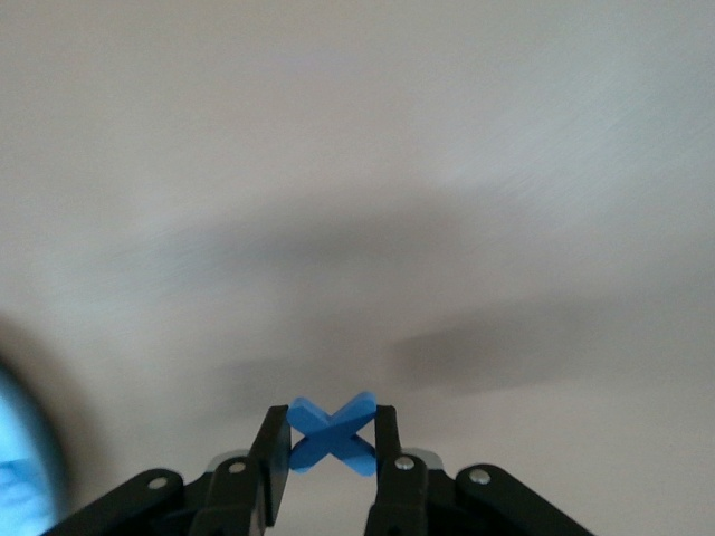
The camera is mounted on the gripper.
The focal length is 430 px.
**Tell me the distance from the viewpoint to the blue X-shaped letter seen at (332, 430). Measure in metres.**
0.149

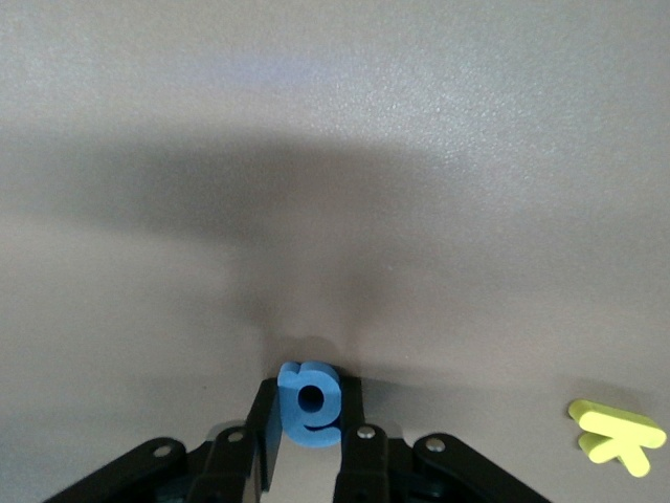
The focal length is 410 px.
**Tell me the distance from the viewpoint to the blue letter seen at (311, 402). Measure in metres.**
0.148

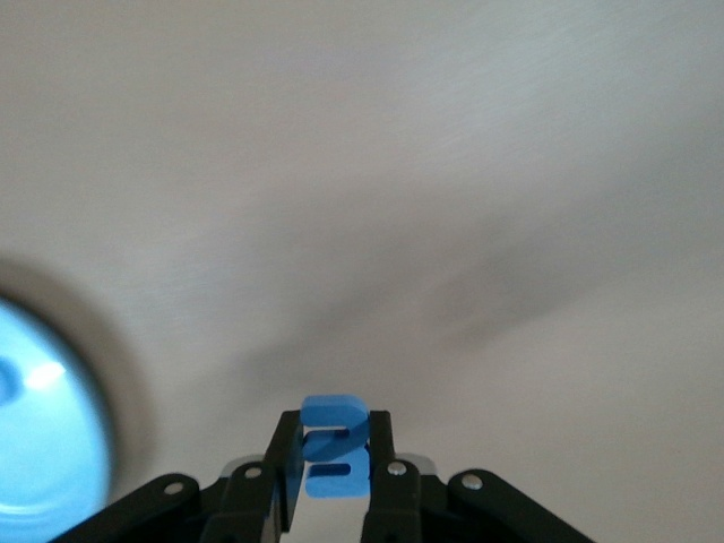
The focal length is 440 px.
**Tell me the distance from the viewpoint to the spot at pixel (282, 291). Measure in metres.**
0.234

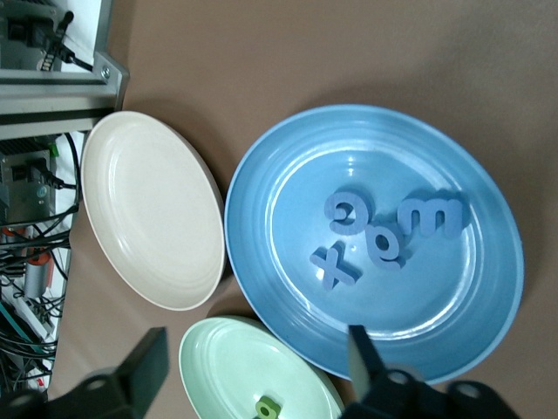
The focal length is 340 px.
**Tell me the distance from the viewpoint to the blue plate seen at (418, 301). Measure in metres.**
0.226

